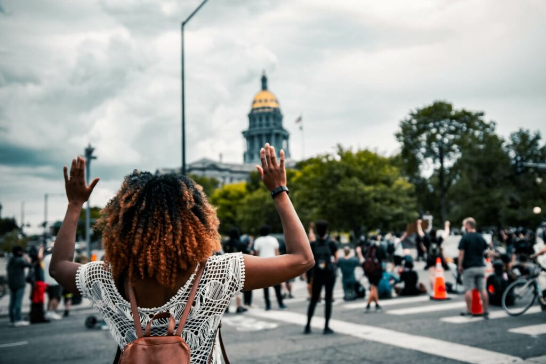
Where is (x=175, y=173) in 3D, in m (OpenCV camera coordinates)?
(-0.48, -0.04, 2.44)

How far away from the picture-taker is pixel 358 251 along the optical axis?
12.2 metres

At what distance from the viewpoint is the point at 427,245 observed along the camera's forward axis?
1902 cm

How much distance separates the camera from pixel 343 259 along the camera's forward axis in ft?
43.6

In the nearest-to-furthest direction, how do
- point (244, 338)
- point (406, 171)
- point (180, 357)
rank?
point (180, 357) → point (244, 338) → point (406, 171)

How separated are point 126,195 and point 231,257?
0.56 metres

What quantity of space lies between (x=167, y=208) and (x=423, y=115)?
5264 cm

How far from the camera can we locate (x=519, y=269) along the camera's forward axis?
11.9m

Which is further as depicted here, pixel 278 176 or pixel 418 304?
pixel 418 304

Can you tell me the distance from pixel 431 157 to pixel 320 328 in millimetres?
45765

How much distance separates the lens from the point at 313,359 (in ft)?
22.2

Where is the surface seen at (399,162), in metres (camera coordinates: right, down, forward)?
(13.68, -2.10, 53.12)

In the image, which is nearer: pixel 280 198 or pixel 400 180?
pixel 280 198

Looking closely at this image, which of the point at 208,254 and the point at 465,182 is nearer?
the point at 208,254

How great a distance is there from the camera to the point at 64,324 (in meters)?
11.3

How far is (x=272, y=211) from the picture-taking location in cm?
6612

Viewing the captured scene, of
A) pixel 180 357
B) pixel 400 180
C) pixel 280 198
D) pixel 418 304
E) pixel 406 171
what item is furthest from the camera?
pixel 406 171

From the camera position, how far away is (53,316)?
40.4 feet

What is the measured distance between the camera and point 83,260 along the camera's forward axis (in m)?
12.1

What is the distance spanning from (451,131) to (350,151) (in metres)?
13.0

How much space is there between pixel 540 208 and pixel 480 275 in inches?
1594

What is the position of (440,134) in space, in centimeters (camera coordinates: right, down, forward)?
(1750, -492, 5131)

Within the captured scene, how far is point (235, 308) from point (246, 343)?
455cm
